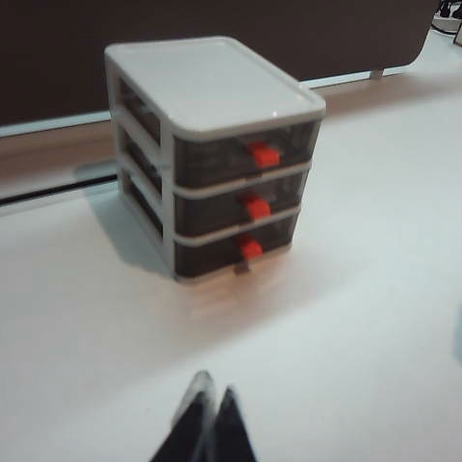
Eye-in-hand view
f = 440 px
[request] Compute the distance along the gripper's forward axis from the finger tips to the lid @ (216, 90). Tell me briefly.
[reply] Looks like 289 millimeters.
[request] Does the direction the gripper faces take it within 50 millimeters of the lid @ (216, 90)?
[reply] Yes.
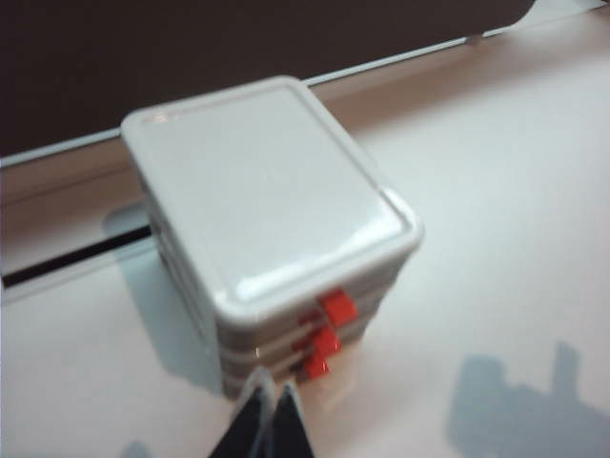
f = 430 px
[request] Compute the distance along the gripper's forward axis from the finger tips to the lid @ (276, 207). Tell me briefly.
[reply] Looks like 157 millimeters.
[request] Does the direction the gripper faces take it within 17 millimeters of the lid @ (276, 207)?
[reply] No.
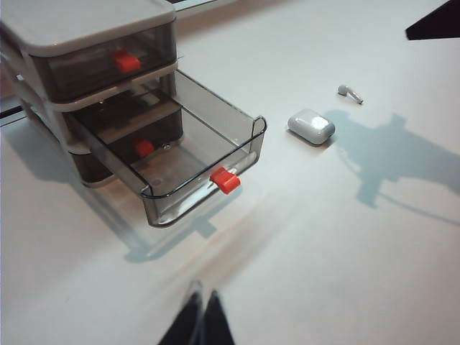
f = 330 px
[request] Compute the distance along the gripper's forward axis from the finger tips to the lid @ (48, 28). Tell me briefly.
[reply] Looks like 213 millimeters.
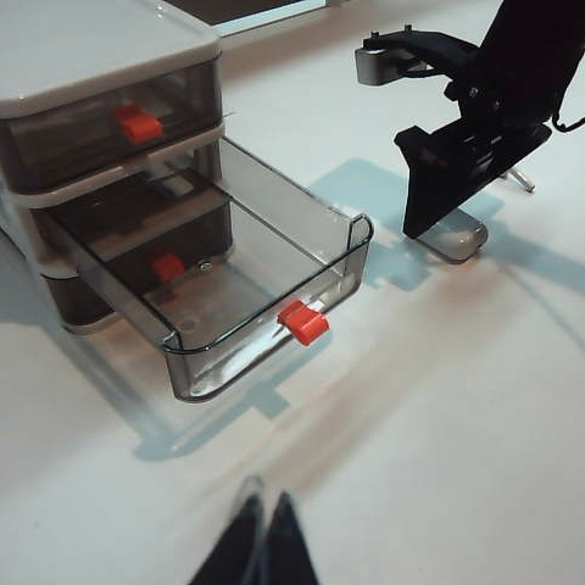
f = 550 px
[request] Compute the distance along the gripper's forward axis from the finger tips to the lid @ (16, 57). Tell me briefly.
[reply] Looks like 226 millimeters.
